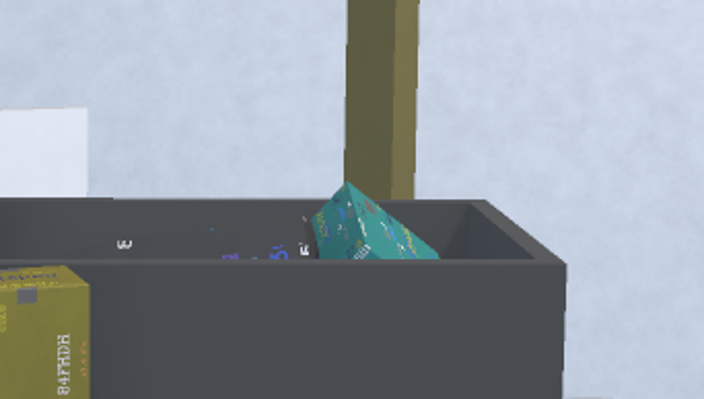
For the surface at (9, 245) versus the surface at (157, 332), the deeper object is the surface at (9, 245).
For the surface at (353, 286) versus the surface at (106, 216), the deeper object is the surface at (106, 216).
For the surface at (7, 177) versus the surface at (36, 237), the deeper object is the surface at (7, 177).
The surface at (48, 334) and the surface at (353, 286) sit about 15 cm from each other.
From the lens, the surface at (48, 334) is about 63 cm away.
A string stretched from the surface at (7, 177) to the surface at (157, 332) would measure 76 cm.
